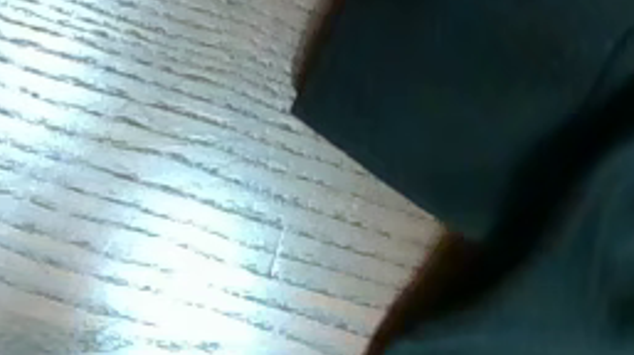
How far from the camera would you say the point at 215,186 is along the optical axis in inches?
7.44

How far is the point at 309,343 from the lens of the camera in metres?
0.217

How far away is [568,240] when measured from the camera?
0.679 ft

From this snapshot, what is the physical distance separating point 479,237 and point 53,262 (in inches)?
4.11

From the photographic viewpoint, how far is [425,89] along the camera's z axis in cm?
18.2

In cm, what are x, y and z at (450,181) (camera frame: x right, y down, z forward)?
(3.2, 0.1, 19.5)

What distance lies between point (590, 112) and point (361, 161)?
0.183ft

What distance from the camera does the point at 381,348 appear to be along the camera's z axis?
222 millimetres

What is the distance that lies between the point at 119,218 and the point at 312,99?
0.054 metres

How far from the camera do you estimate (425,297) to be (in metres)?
0.214

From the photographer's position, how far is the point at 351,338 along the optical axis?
0.218 metres

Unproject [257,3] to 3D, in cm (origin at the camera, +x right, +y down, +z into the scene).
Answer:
(-1.3, -3.7, 16.7)

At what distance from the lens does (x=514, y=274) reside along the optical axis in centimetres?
21.1

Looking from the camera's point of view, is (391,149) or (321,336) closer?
(391,149)

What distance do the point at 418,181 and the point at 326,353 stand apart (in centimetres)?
5.7

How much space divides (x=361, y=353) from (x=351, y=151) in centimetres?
6.2

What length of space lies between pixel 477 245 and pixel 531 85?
4.6cm

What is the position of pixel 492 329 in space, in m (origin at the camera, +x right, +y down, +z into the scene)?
(0.047, 0.040, 0.219)

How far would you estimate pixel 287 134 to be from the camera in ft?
0.605

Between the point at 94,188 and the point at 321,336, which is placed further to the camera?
the point at 321,336
